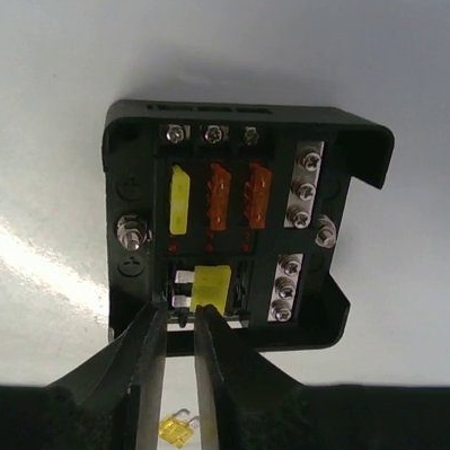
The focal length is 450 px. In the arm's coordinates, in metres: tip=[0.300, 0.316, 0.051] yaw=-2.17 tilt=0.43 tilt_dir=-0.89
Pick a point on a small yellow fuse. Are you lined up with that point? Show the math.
Small yellow fuse: at (176, 431)
Going straight down, the gripper lands at: (168, 294)
Error right in the picture: about 0.002 m
Error up in the picture: about -0.098 m
Picture right, in the arm's axes = (cos(yaw), sin(yaw)) = (cos(-2.17), sin(-2.17)) = (-0.564, -0.826)
Picture up, in the arm's axes = (-sin(yaw), cos(yaw)) = (0.826, -0.564)
Move = error right * picture right + error up * picture up = 0.002 * (-0.564, -0.826) + (-0.098) * (0.826, -0.564) = (-0.082, 0.054) m
Target = tip + move = (0.300, 0.316) + (-0.082, 0.054) = (0.218, 0.370) m
Length of the move = sqrt((-0.082)^2 + 0.054^2) = 0.098 m
Lined up (within 0.02 m)? 0.098 >= 0.02, so no
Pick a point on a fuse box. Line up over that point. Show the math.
Fuse box: at (226, 193)
Going straight down, the gripper lands at: (168, 294)
Error right in the picture: about 0.018 m
Error up in the picture: about 0.040 m
Picture right, in the arm's axes = (cos(yaw), sin(yaw)) = (cos(-2.17), sin(-2.17)) = (-0.564, -0.826)
Picture up, in the arm's axes = (-sin(yaw), cos(yaw)) = (0.826, -0.564)
Move = error right * picture right + error up * picture up = 0.018 * (-0.564, -0.826) + 0.040 * (0.826, -0.564) = (0.023, -0.037) m
Target = tip + move = (0.300, 0.316) + (0.023, -0.037) = (0.323, 0.279) m
Length of the move = sqrt(0.023^2 + (-0.037)^2) = 0.044 m
Already lined up (within 0.02 m)? 0.044 >= 0.02, so no
